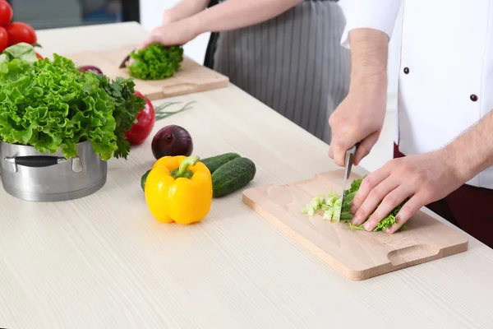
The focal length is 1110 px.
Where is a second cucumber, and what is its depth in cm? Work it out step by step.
Pixel: (232, 176)
Edge pixels: (213, 190), (252, 162)
Size in pixels = √((252 - 213)² + (190 - 162)²) = 48 px
Actual size ≈ 7.1 cm
Depth = focal length · actual size / size in pixels = 1110 · 7.1 / 48 = 164.2 cm
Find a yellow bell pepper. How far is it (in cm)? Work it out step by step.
Pixel: (179, 190)
Edge pixels: (175, 156), (182, 223)
Size in pixels = √((182 - 175)² + (223 - 156)²) = 67 px
Actual size ≈ 9.3 cm
Depth = focal length · actual size / size in pixels = 1110 · 9.3 / 67 = 154.1 cm
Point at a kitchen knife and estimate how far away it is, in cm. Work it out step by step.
Pixel: (347, 172)
Edge pixels: (339, 221), (356, 143)
Size in pixels = √((356 - 339)² + (221 - 143)²) = 80 px
Actual size ≈ 11.7 cm
Depth = focal length · actual size / size in pixels = 1110 · 11.7 / 80 = 162.3 cm
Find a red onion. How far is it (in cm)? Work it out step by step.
Pixel: (172, 142)
Edge pixels: (151, 145), (191, 140)
Size in pixels = √((191 - 151)² + (145 - 140)²) = 40 px
Actual size ≈ 6.3 cm
Depth = focal length · actual size / size in pixels = 1110 · 6.3 / 40 = 174.8 cm
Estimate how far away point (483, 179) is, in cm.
172.5
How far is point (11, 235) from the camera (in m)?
1.523
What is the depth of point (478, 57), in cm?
167.8
